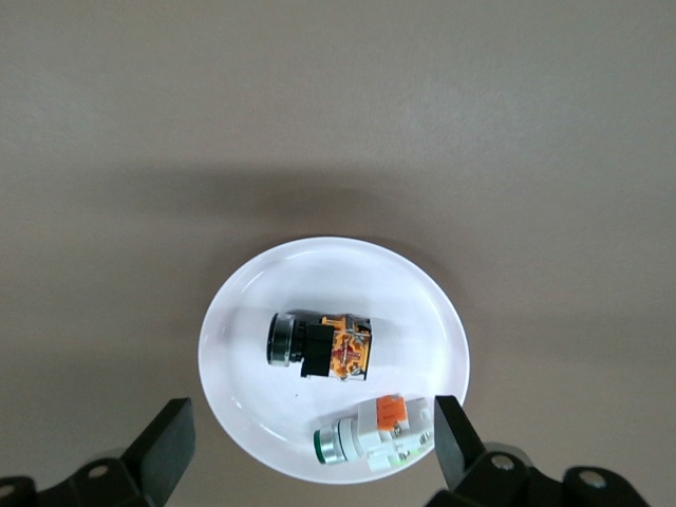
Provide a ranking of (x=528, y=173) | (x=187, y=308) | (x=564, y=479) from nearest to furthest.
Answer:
(x=564, y=479) → (x=528, y=173) → (x=187, y=308)

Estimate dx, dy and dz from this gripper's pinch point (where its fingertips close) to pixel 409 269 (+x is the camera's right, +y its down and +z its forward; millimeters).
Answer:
(56, -50, 106)

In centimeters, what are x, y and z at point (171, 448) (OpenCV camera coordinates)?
(-5.4, 6.2, 13.1)

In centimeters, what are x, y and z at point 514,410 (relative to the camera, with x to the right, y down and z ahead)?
(12.8, 11.4, 29.8)

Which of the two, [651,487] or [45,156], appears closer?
[45,156]

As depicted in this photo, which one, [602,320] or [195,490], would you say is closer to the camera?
[602,320]

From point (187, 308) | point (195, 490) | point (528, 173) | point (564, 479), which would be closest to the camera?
point (564, 479)

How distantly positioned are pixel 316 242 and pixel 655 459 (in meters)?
0.297

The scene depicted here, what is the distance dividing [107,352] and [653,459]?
415 millimetres

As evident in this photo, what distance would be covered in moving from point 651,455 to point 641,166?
21.2cm

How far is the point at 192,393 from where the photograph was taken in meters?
0.311

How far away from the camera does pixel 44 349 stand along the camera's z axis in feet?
1.015

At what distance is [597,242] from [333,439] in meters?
0.223

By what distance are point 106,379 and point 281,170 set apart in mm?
212

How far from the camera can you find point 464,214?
0.879 feet

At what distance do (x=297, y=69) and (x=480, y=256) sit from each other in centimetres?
16.9

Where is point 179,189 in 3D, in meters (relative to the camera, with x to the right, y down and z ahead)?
(-0.109, -0.044, 0.276)

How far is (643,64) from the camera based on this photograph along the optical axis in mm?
241

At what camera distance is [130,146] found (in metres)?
0.271

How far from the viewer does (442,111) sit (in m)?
0.254

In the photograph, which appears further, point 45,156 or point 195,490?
point 195,490

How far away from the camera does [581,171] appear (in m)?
0.257

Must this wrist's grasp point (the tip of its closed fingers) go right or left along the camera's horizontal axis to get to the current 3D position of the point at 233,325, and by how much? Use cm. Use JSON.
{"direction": "left", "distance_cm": 6.5}

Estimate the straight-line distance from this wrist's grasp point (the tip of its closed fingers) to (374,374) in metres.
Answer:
0.139

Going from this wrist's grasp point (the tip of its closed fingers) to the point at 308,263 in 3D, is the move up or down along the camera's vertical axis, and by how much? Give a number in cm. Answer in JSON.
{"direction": "up", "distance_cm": 5.4}

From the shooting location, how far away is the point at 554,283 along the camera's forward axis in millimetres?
274

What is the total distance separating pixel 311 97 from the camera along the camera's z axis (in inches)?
10.11
